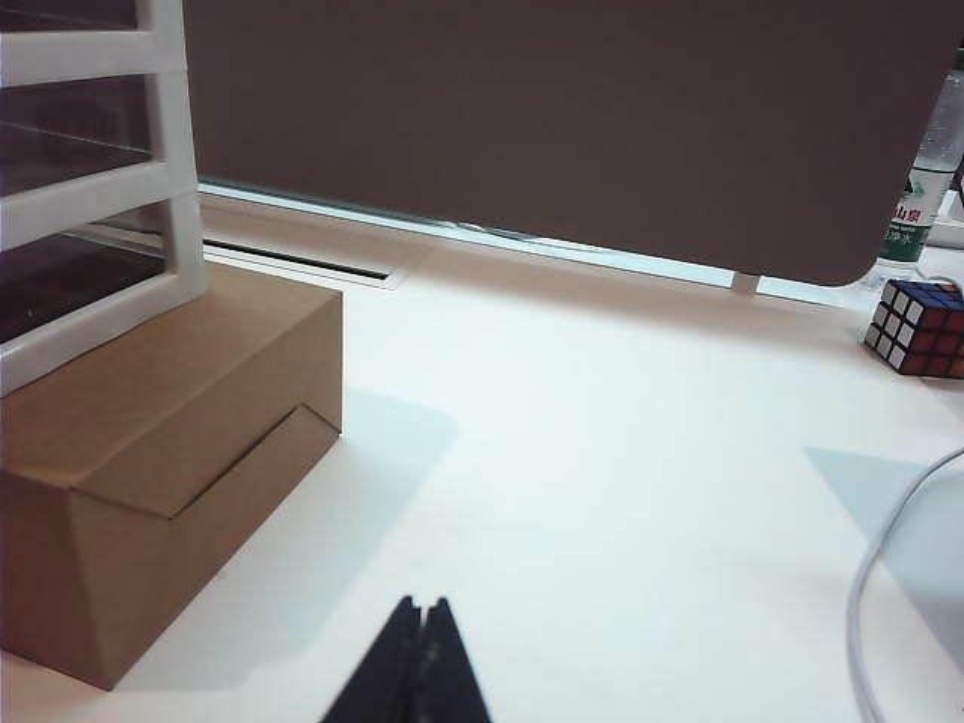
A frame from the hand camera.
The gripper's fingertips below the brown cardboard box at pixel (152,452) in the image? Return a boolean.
True
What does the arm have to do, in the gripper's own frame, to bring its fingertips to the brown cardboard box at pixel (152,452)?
110mm to the left, 70mm down, 121mm forward
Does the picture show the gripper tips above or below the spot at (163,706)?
Above
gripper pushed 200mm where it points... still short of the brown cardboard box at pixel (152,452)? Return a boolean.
False
